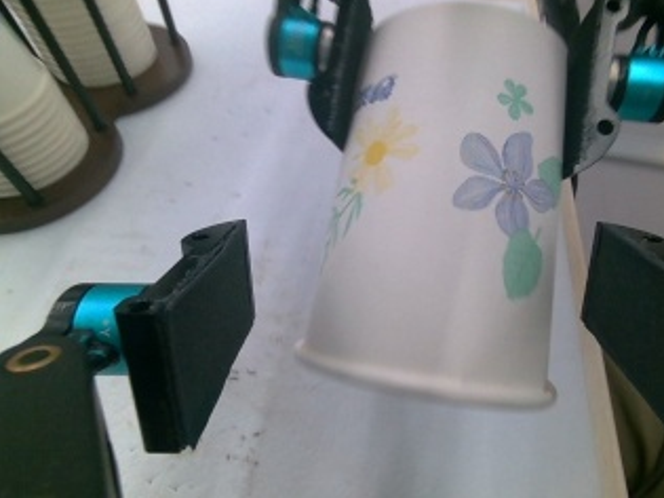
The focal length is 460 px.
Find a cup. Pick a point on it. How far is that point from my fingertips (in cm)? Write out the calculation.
Where the fingertips would meet: pixel (416, 275), depth ~ 11.4 cm
Cup: pixel (431, 323), depth ~ 9.0 cm
Forward = object depth - fingertip depth = 9.0 - 11.4 = -2.4 cm
Right of the fingertips ~ 0.1 cm
Down from the fingertips ~ 0.8 cm
Total distance = sqrt(forward**2 + right**2 + down**2) = sqrt((-2.4)**2 + 0.1**2 + 0.8**2) = 2.5 cm
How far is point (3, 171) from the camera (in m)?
0.232
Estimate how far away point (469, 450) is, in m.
0.192
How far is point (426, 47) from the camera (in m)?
0.106
